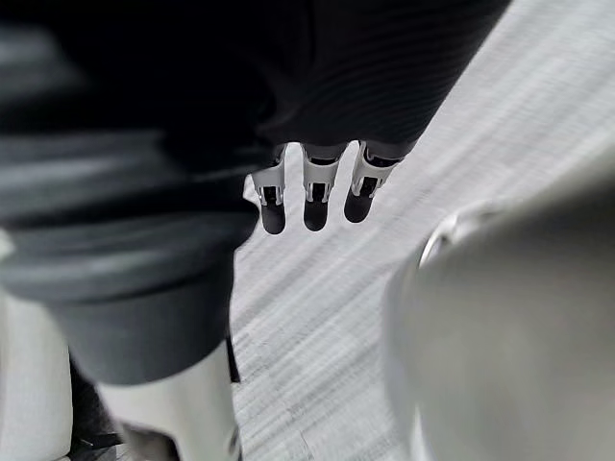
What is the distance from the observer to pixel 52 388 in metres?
0.639

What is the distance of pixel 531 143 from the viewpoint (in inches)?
19.49

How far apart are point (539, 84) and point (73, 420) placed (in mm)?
1213

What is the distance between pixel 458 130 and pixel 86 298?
2.139 ft

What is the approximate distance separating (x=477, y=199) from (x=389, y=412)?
41.5cm

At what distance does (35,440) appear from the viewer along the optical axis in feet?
1.900

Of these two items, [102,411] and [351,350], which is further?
[102,411]

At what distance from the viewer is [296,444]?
1.921 ft

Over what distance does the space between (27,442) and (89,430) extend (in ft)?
0.536

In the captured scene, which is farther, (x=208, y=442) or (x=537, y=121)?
(x=537, y=121)

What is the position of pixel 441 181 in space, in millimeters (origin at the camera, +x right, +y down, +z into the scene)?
(275, -115, 551)

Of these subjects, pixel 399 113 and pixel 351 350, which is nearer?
pixel 399 113

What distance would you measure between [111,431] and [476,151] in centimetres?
108.0

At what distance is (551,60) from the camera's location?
0.504m

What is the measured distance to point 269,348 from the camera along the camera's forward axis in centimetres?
65.3

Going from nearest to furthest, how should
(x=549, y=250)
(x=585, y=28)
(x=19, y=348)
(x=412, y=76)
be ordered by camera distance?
(x=412, y=76)
(x=549, y=250)
(x=585, y=28)
(x=19, y=348)

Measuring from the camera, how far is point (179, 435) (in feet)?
0.198

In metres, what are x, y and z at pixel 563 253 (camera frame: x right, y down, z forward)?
(0.157, 0.006, 0.169)

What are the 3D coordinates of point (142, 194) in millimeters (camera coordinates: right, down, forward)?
(-23, -7, 44)

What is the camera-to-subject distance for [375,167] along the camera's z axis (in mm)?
120

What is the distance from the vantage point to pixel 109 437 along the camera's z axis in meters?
0.720

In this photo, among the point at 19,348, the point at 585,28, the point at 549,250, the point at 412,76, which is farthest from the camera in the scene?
the point at 19,348

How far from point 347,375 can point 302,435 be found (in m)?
0.159
